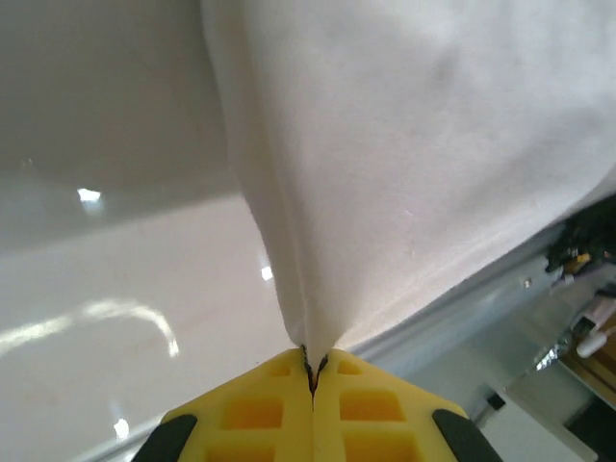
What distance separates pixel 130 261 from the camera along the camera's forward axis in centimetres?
11.1

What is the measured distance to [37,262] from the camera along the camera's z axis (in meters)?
0.095

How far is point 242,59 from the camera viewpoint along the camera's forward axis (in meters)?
0.093

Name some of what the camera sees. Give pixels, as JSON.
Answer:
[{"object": "white cloth", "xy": [384, 164]}]

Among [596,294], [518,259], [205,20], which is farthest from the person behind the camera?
[596,294]

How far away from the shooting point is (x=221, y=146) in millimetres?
104

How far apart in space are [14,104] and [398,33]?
0.332 ft

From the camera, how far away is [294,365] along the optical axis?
82 millimetres

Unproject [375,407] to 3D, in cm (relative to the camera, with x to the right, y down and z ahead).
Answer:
(1.3, 3.4, 7.2)

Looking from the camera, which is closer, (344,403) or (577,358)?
(344,403)

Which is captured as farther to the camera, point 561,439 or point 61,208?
point 561,439

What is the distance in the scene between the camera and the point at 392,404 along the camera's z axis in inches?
2.75

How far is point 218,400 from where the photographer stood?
0.067 meters

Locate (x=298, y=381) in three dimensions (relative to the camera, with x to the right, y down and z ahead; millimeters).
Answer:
(-2, 30, 74)

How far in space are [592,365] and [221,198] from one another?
1.159m

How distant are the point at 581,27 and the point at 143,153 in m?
0.191

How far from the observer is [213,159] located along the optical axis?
0.345 feet

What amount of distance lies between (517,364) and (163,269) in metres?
0.728
